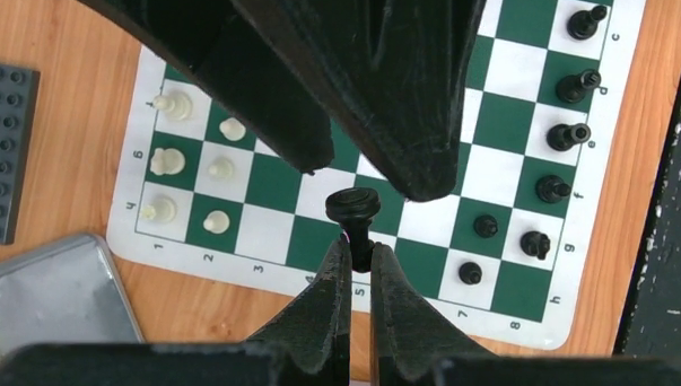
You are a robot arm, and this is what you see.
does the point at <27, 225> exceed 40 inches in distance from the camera no
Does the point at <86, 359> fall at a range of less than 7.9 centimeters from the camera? yes
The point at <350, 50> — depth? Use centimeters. It's about 8.0 centimeters away.
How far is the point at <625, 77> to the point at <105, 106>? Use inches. 14.4 inches or so.
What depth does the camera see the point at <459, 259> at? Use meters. 0.337 meters from the camera.
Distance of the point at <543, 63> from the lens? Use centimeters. I'd estimate 32.7 centimeters.
